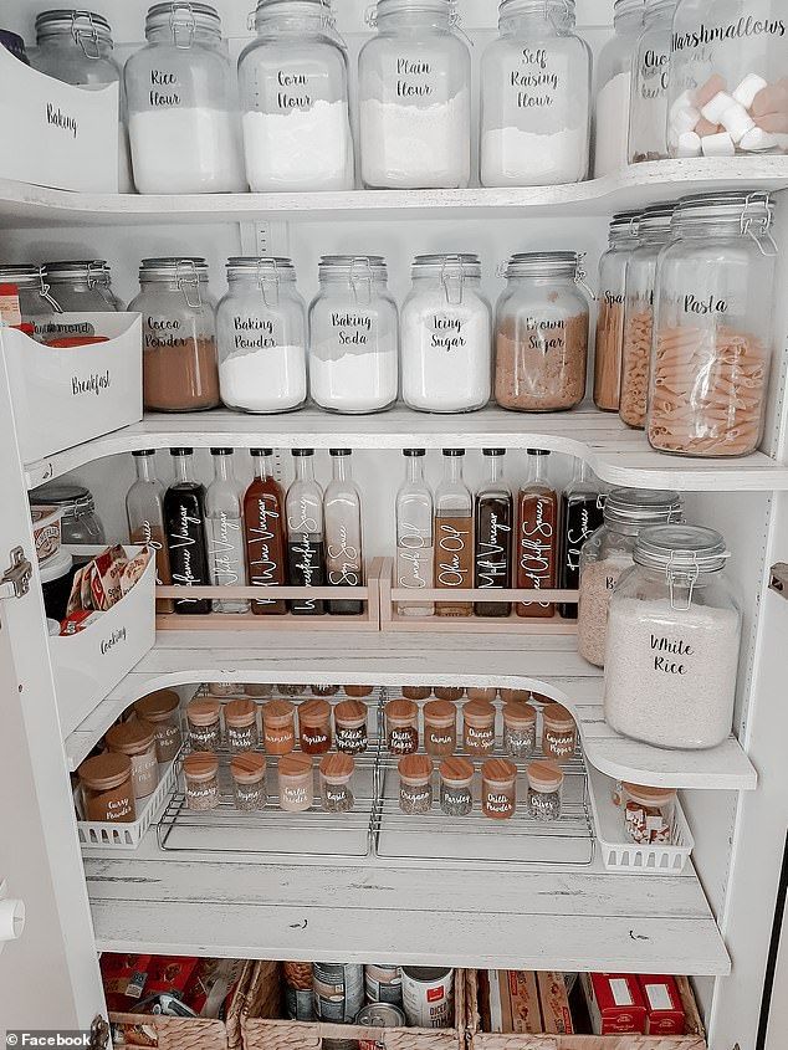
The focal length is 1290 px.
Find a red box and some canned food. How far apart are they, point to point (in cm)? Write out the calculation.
Red box: at (614, 1003), depth ≈ 157.0 cm
Canned food: at (428, 997), depth ≈ 159.0 cm
Gap across the image ≈ 22.7 cm
Depth gap = 159.0 - 157.0 = 2.0 cm
Straight-line distance = sqrt(gap across the image^2 + depth gap^2) = sqrt(22.7^2 + 2.0^2) = 22.8 cm
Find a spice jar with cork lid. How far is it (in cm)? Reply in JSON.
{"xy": [138, 752], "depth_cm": 170.6}
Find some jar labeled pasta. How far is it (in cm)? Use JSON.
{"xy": [712, 327], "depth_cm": 133.7}
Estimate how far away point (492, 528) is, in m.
1.670
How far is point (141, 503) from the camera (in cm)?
172.2
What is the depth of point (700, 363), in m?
1.341
